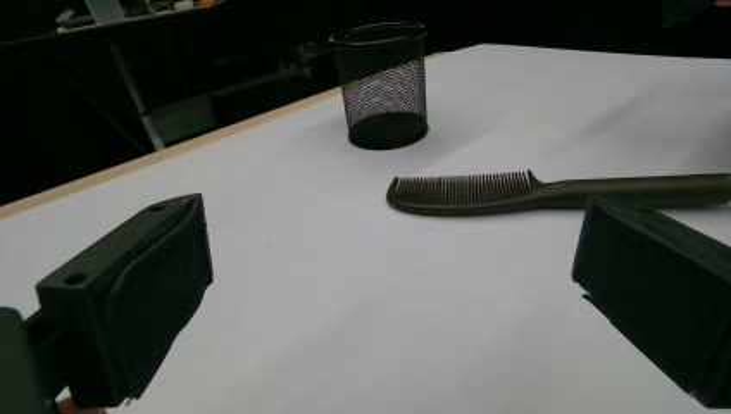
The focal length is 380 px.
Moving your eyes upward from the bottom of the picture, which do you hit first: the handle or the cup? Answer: the handle
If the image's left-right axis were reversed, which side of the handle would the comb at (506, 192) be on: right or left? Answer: right
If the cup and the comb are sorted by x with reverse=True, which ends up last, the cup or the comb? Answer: the cup
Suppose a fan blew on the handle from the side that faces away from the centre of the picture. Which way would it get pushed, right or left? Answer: left
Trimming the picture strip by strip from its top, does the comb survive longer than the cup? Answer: yes
